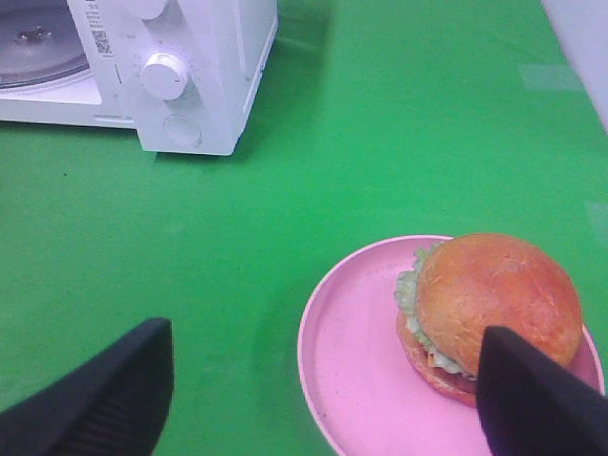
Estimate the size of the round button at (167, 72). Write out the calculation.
True span ~ 3.8 cm
Endpoints: (152, 95), (177, 58)
Apparent span = sqrt((177 - 152)**2 + (95 - 58)**2) = 45 px
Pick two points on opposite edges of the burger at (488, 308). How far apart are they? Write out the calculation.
True span ~ 11.4 cm
Endpoints: (402, 346), (568, 275)
Apparent span = sqrt((568 - 402)**2 + (346 - 275)**2) = 181 px
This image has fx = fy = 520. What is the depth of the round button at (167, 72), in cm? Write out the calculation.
Distance = focal length * true span / apparent span = 520 * 3.8 / 45 = 43.9 cm
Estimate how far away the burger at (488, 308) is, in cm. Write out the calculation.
Distance = focal length * true span / apparent span = 520 * 11.4 / 181 = 32.8 cm
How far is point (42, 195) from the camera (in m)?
0.489
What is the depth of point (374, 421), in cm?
34.2
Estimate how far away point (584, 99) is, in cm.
61.5
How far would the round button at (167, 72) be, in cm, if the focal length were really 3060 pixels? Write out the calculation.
Distance = focal length * true span / apparent span = 3060 * 3.8 / 45 = 258.4 cm
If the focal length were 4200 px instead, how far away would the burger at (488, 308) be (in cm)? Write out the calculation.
Distance = focal length * true span / apparent span = 4200 * 11.4 / 181 = 264.5 cm
